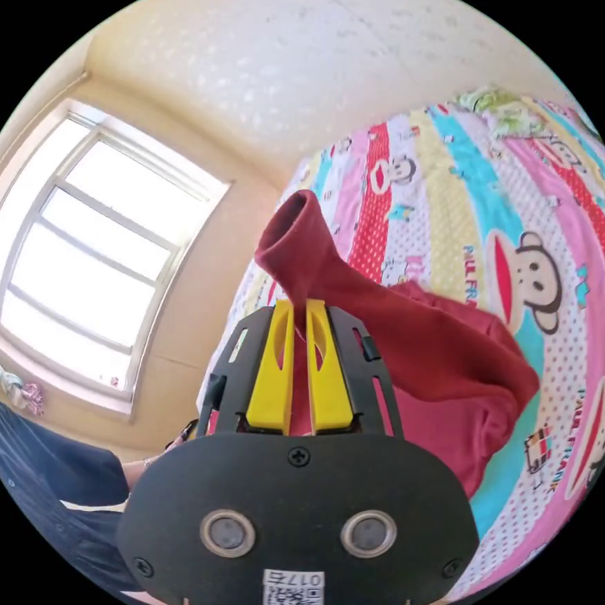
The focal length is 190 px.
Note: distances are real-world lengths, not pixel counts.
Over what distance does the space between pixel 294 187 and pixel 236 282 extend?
0.84 meters

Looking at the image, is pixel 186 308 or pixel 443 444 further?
pixel 186 308

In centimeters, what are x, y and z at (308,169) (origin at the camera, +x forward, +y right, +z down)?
(118.5, 4.4, -94.4)

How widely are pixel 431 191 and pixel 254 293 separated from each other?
2.685 feet

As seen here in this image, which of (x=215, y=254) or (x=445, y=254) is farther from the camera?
(x=215, y=254)

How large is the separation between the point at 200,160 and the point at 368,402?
196.2 centimetres

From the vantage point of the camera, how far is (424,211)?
0.45 metres

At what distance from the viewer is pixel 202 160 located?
1.27 m

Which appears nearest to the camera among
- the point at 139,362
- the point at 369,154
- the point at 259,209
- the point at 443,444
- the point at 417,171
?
the point at 443,444

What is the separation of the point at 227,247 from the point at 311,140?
1.06 metres

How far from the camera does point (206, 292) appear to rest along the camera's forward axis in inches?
53.15

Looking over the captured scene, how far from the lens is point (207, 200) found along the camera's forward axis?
157.5 cm

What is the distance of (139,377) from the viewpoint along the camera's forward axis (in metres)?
1.05

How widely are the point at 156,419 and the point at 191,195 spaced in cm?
197.9

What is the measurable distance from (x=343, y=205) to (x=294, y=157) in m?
1.01

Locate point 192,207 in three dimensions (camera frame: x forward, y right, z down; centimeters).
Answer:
(151.4, -102.4, -89.6)

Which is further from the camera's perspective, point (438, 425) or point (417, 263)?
point (417, 263)

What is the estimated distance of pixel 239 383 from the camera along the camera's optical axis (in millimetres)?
69

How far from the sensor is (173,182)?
52.47 inches

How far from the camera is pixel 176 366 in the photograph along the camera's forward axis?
1.22m

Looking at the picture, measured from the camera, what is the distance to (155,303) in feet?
4.18

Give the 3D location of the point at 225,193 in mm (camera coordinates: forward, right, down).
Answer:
(1414, -644, -923)

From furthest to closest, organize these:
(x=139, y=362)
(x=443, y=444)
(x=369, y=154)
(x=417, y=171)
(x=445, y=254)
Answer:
(x=139, y=362), (x=369, y=154), (x=417, y=171), (x=445, y=254), (x=443, y=444)
